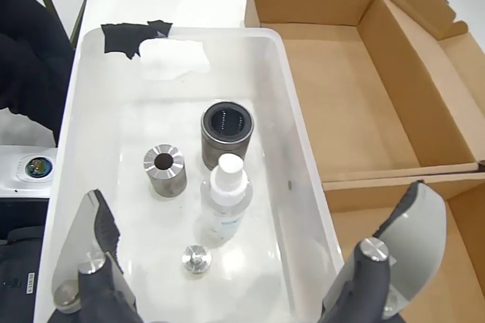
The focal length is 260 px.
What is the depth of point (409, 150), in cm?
34.4
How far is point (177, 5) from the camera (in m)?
0.41
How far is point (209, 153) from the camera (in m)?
0.26
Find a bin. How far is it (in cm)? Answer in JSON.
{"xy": [73, 127], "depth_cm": 20.4}
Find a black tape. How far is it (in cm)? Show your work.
Pixel: (127, 39)
Endpoints: (136, 24), (137, 55)
Span in the image = √((137 − 136)² + (55 − 24)²) = 31 px
Real span ≈ 3.0 cm
Depth = focal length × real span ÷ span in the image = 260 × 3.0 ÷ 31 = 25.2 cm
